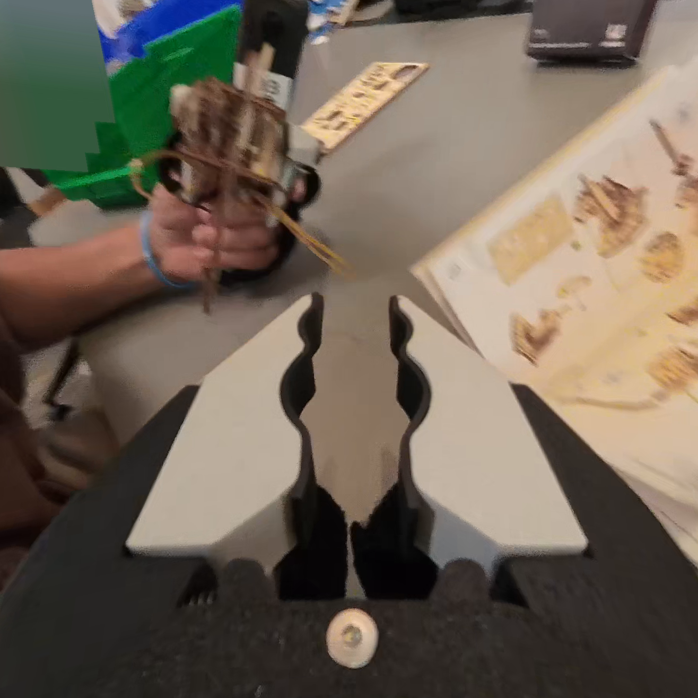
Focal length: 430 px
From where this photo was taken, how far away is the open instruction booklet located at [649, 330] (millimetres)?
Approximately 193 mm.

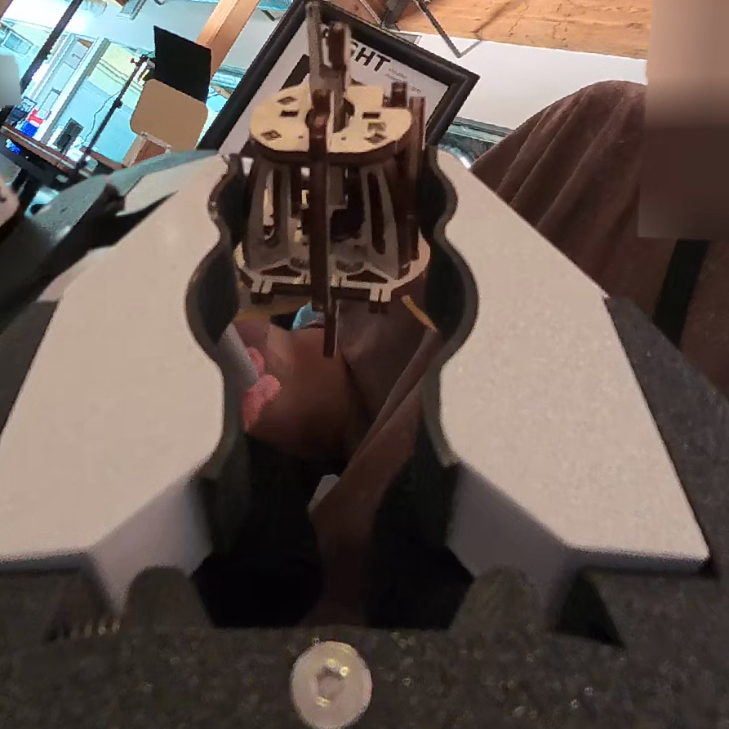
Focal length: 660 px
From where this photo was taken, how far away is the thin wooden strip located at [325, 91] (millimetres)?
Approximately 122 mm.

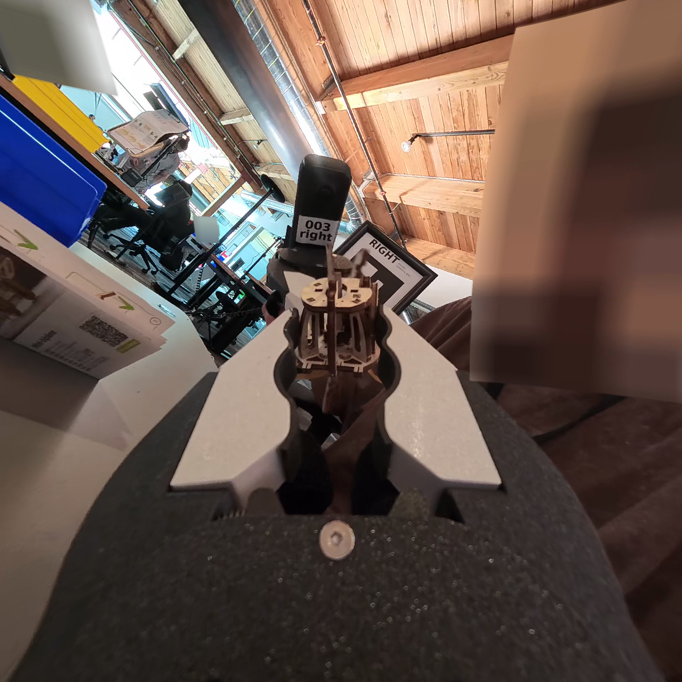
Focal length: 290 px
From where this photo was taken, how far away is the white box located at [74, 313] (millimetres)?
Approximately 164 mm.

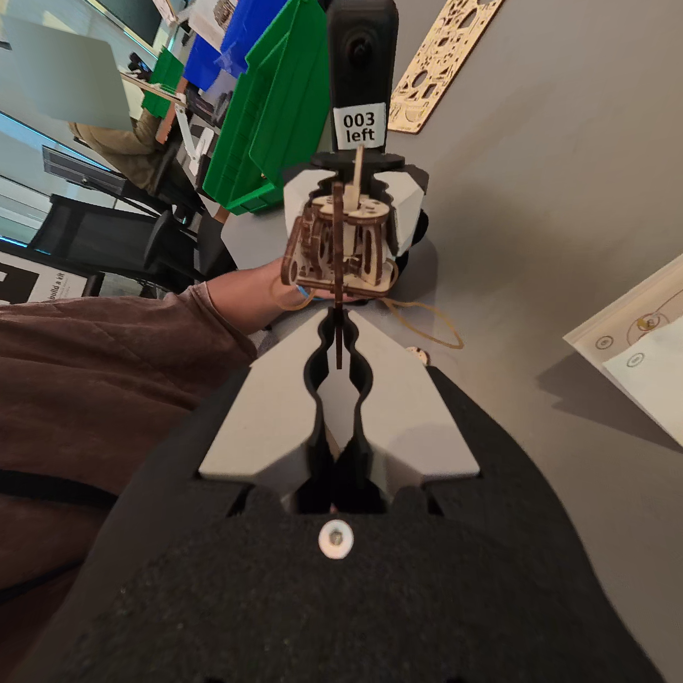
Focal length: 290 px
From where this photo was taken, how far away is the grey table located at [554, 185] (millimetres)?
Approximately 212 mm.

